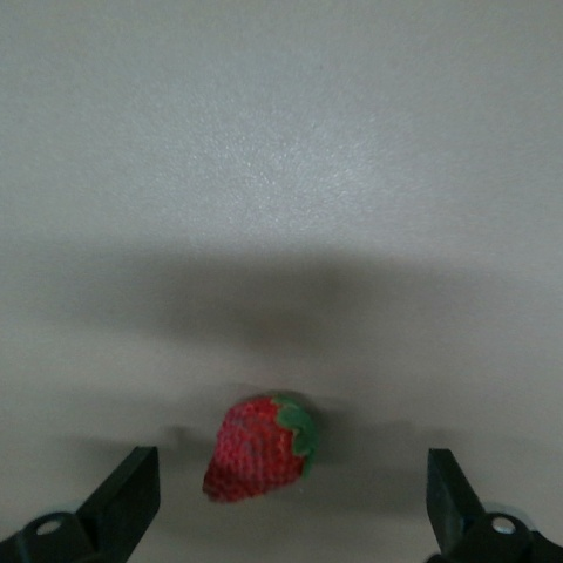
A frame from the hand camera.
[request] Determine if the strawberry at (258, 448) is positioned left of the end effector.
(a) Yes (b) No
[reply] (a) Yes
